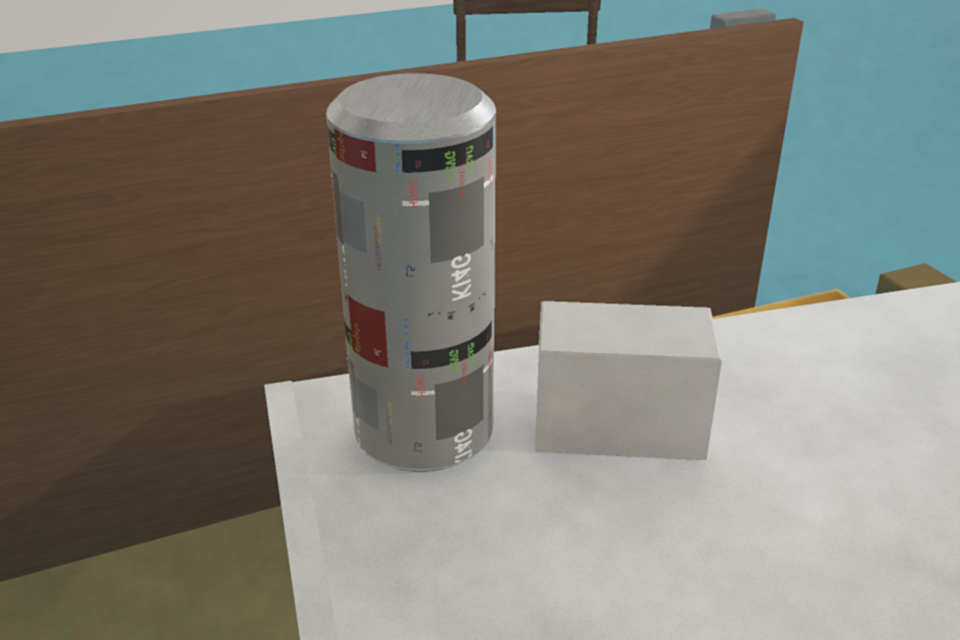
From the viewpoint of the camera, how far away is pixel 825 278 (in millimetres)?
2787

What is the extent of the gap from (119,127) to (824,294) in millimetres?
838

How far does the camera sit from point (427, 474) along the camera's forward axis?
36.1 centimetres

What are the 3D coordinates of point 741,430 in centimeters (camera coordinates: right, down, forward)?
(10.1, 4.3, 38.2)

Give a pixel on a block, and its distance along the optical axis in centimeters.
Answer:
[626, 380], 35.0 centimeters

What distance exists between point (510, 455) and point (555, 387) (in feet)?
0.11

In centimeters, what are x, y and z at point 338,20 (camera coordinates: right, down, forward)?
(-71.8, -152.0, 502.7)

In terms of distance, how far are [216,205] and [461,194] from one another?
0.85m

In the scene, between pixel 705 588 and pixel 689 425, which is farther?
pixel 689 425

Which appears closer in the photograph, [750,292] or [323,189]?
[323,189]

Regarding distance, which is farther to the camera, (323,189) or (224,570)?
(323,189)

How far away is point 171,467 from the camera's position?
125.0 cm

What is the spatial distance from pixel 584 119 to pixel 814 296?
0.36 m

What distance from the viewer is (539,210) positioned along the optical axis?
1.28 metres

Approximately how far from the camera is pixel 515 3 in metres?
2.80

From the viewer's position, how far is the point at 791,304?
3.966ft

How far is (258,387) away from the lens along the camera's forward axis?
4.073ft

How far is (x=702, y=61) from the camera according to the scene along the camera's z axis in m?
1.26
